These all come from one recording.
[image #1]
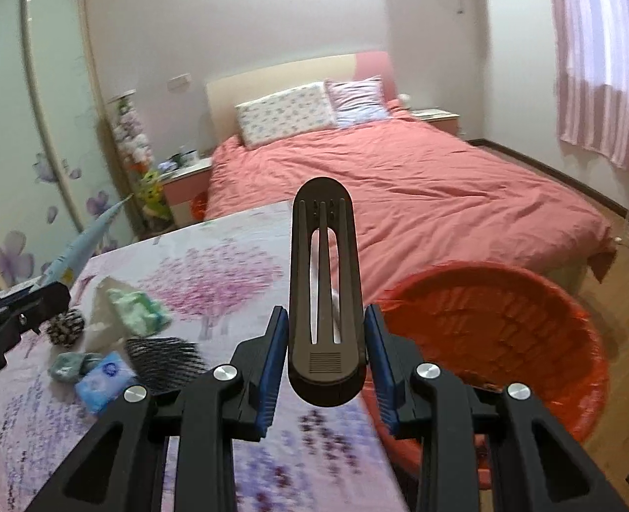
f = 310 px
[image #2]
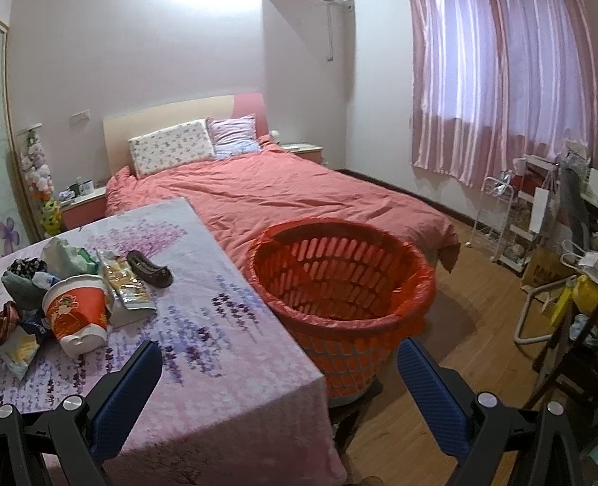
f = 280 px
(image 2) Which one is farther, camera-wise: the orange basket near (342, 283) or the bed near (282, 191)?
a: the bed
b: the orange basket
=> a
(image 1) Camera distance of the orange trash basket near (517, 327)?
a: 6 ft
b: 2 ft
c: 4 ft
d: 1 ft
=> d
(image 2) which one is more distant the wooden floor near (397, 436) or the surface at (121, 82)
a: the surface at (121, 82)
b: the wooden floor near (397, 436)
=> a
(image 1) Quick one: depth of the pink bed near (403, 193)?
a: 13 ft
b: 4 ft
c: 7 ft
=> b
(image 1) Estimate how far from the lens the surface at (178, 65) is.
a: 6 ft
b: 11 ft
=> a
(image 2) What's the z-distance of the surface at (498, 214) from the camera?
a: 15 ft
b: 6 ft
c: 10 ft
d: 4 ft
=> b
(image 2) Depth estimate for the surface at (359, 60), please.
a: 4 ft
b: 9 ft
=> b
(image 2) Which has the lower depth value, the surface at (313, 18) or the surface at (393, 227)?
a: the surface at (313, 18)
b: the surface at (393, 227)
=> b
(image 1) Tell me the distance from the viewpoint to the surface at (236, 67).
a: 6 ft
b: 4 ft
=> a
